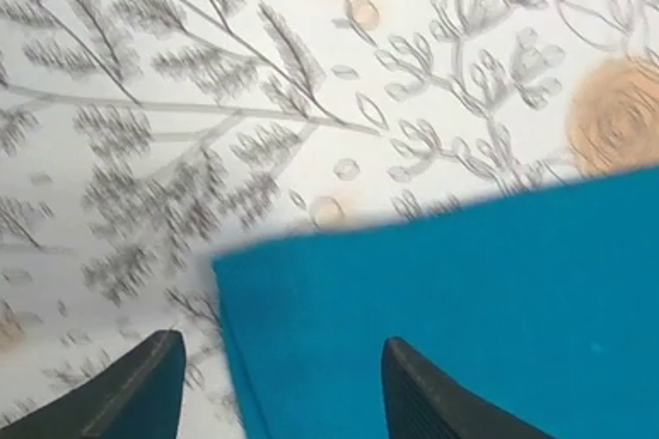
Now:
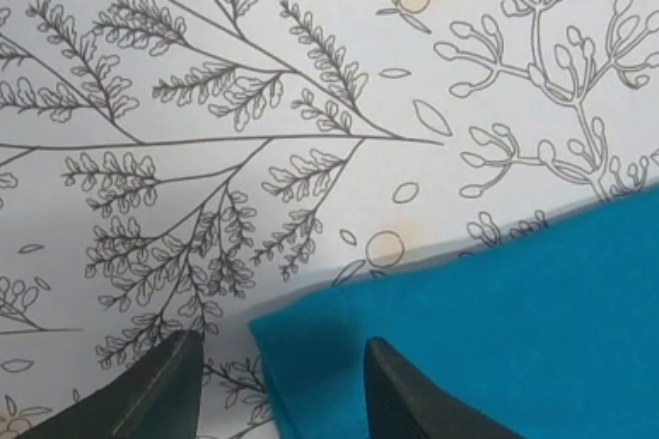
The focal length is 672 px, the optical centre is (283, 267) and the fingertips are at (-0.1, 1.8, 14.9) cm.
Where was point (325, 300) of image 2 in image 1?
[277, 251]
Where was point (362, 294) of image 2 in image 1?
[308, 249]
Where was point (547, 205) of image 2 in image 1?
[459, 192]
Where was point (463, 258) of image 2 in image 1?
[391, 228]
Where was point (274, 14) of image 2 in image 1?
[254, 14]
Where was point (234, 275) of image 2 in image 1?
[203, 221]
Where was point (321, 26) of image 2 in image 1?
[290, 28]
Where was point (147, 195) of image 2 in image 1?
[139, 145]
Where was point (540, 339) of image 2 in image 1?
[449, 303]
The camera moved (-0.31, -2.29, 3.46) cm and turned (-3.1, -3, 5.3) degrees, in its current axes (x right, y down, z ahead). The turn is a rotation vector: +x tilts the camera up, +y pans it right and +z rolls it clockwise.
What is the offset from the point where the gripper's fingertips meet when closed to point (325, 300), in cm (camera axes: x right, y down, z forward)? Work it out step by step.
In image 1: (277, 251)
Lens distortion: small
Without the rotation = (277, 251) rotated by (3.1, 3, -5.3) degrees = (309, 214)
Disparity in y = 214 - 300 = -86 px
Pixels from centre = 214 - 267 = -53 px
Depth = (focal length * move down - pixels from centre * move ahead) / disparity = (672 * (-2.29) - (-53) * 3.46) / (-86) = (-1538.88 - (-183.38)) / (-86) = -1355.5 / (-86) = 15.8 cm
Right of the camera = (x - centre x) * depth / focal length = (325 - 283) * 15.8 / 672 = 1.0 cm
Down from the camera = (y - centre y) * depth / focal length = (300 - 267) * 15.8 / 672 = 0.8 cm
From the fingertips = (right, down, depth) - fingertips = (1.0, 0.8, 15.8) - (-0.1, 1.8, 14.9) = (1.1, -1.0, 0.9) cm
Is that point where the fingertips would close? maybe
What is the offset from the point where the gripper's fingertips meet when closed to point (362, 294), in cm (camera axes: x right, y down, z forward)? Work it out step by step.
In image 1: (308, 249)
Lens distortion: small
Without the rotation = (308, 249) rotated by (3.1, 3, -5.3) degrees = (340, 209)
Disparity in y = 209 - 294 = -85 px
Pixels from centre = 209 - 267 = -58 px
Depth = (focal length * move down - pixels from centre * move ahead) / disparity = (672 * (-2.29) - (-58) * 3.46) / (-85) = (-1538.88 - (-200.68)) / (-85) = -1338.2 / (-85) = 15.7 cm
Right of the camera = (x - centre x) * depth / focal length = (362 - 283) * 15.7 / 672 = 1.8 cm
Down from the camera = (y - centre y) * depth / focal length = (294 - 267) * 15.7 / 672 = 0.6 cm
From the fingertips = (right, down, depth) - fingertips = (1.8, 0.6, 15.7) - (-0.1, 1.8, 14.9) = (1.9, -1.2, 0.8) cm
Is that point where the fingertips would close? maybe
